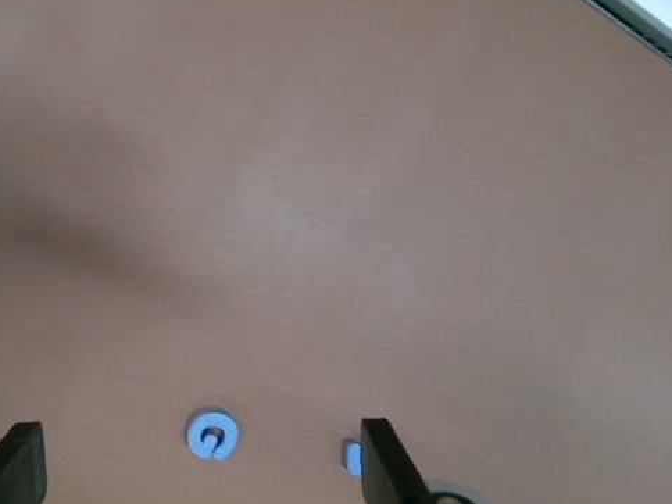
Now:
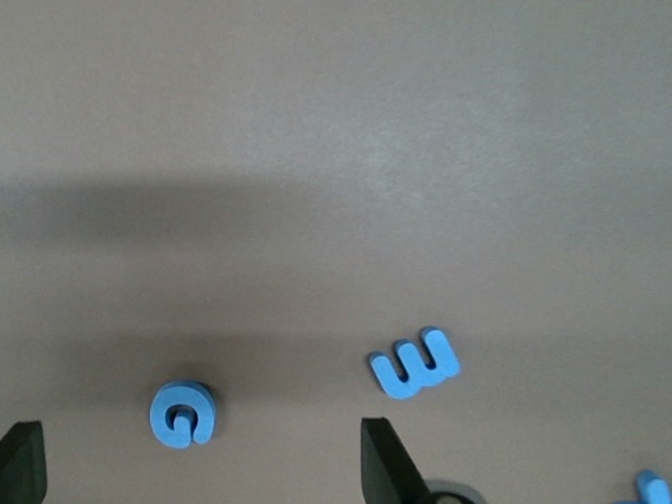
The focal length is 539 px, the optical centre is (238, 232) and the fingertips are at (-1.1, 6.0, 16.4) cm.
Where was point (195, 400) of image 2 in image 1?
[229, 426]
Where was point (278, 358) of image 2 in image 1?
[293, 412]
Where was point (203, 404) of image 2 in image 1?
[232, 431]
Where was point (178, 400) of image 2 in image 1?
[216, 423]
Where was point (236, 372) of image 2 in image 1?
[261, 414]
